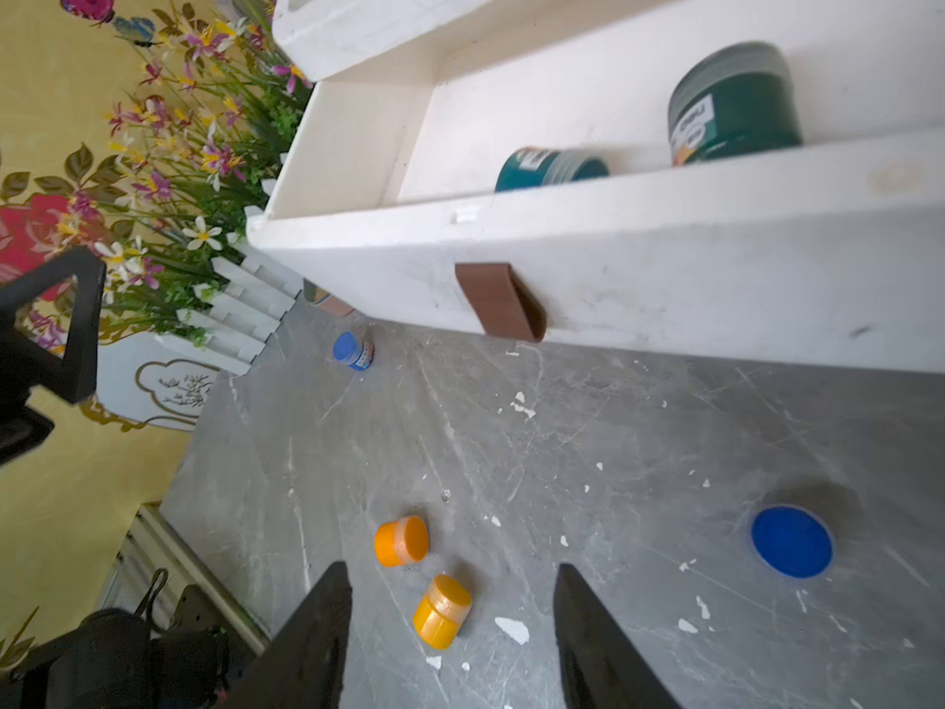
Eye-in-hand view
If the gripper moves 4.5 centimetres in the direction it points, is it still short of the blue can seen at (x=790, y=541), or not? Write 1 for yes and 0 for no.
1

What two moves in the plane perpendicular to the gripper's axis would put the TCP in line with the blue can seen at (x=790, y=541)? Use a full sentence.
In the end effector's frame, pointing the fingers straight at the blue can seen at (x=790, y=541) calls for a shift of 17.4 centimetres right and 7.9 centimetres down.

